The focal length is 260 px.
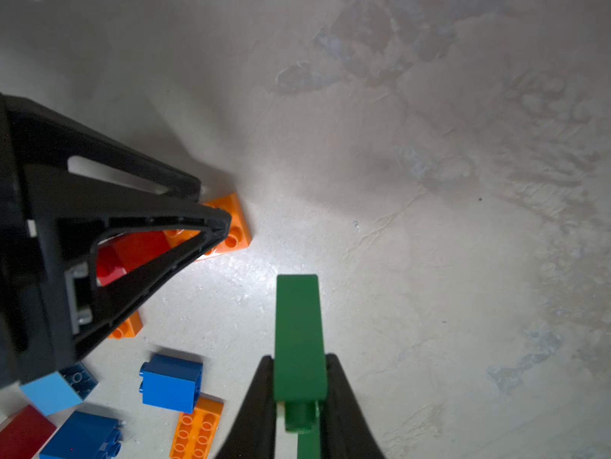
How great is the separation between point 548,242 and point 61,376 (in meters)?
0.349

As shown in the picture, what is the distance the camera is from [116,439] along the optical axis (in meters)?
0.218

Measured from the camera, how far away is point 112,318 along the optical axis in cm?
10.4

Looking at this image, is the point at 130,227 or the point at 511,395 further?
the point at 511,395

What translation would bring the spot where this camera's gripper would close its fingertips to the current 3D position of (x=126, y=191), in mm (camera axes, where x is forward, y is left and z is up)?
(2, 67, 63)

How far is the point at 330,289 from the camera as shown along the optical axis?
0.179 m

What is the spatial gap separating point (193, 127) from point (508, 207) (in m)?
0.195

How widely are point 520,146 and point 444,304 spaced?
10.1cm

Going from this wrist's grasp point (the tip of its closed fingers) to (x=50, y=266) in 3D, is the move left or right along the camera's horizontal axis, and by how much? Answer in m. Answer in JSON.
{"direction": "left", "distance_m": 0.074}

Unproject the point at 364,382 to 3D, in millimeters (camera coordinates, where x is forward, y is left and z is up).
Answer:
(206, -46, -112)

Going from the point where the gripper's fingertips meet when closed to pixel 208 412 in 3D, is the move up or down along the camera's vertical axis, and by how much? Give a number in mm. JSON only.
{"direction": "down", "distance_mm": 86}

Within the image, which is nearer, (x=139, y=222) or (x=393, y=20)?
(x=139, y=222)

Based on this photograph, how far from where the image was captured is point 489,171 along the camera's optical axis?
0.507ft

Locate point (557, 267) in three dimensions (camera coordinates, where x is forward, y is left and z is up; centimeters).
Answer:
(17.4, -16.4, -2.3)

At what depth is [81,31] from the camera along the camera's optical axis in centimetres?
13.3

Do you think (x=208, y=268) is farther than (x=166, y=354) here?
No

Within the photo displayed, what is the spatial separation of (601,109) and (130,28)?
0.841ft

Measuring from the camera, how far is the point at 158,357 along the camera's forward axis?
0.645 feet

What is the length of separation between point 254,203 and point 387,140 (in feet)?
0.282

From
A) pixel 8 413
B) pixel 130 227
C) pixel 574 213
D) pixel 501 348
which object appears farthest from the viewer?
pixel 8 413

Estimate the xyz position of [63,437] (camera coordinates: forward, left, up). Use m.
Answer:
(0.201, 0.194, -0.155)

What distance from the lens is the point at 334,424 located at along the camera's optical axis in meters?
0.068

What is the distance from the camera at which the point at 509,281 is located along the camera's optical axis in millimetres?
177

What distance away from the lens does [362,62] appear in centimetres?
13.7

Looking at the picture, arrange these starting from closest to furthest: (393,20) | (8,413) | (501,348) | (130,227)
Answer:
(130,227) < (393,20) < (501,348) < (8,413)

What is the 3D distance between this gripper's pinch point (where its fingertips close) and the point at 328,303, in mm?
89

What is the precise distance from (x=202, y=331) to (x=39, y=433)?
176 millimetres
